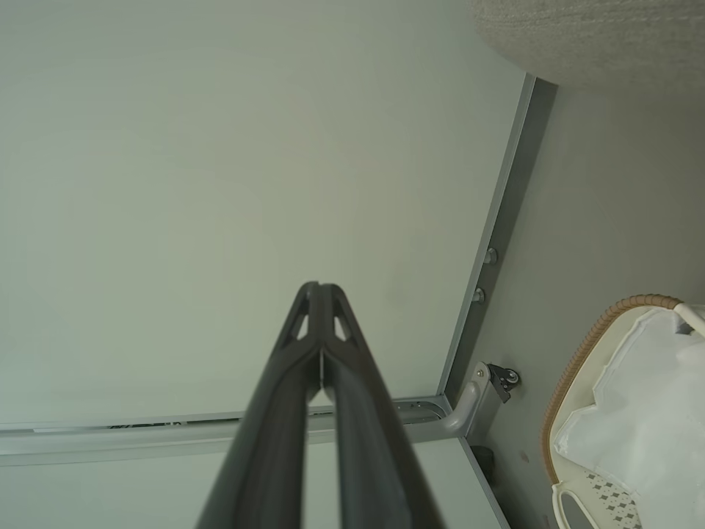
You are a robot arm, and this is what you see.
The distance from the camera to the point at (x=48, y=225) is 21.7 in.
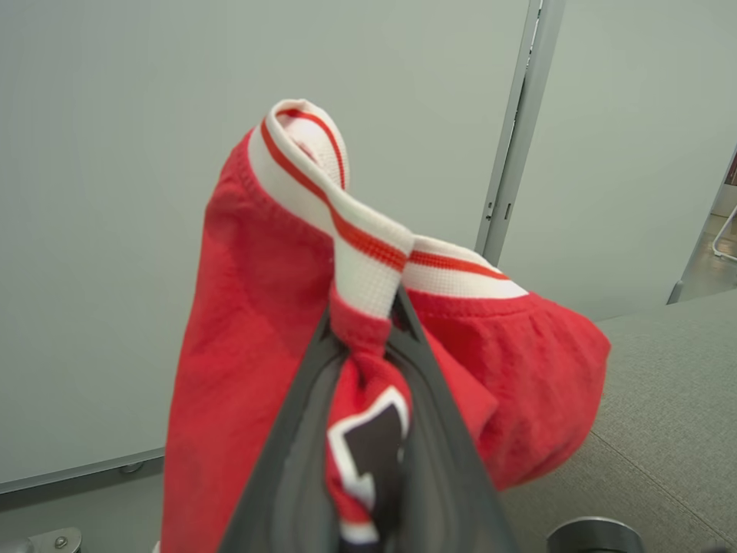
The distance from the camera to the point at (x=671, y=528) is 13.9 in.
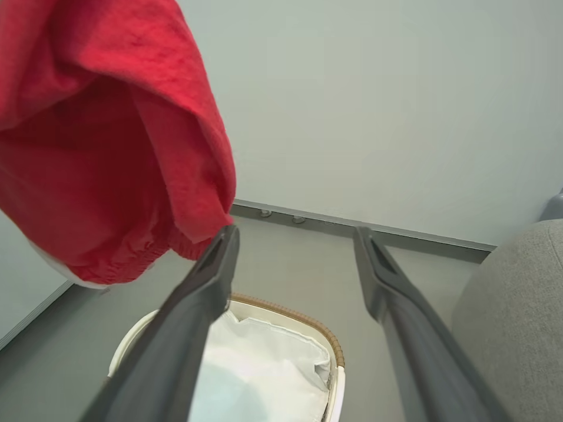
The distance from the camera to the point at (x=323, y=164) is 26.3 in.
